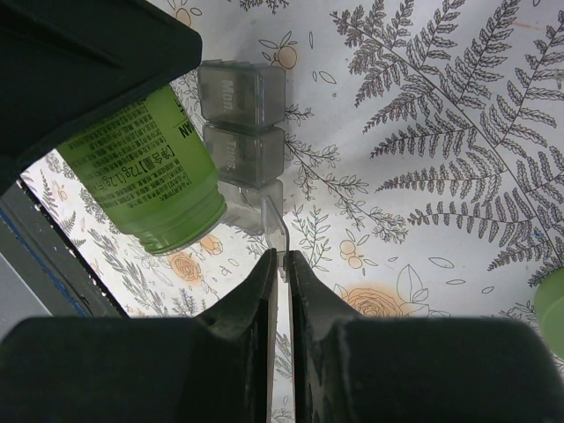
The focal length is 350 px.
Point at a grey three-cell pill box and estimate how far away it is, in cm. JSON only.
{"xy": [241, 92], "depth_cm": 15.3}
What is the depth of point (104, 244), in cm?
29.6
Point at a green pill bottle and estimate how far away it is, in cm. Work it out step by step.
Position in the image: (144, 162)
Edge pixels: (101, 206), (204, 148)
Size in pixels = √((204 - 101)² + (206 - 148)²) = 118 px
True size ≈ 4.6 cm
Distance = focal length · true size / size in pixels = 350 · 4.6 / 118 = 13.6 cm
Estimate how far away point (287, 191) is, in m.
0.198
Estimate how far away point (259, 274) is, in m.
0.113
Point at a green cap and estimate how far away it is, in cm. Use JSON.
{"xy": [549, 297], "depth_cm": 15.4}
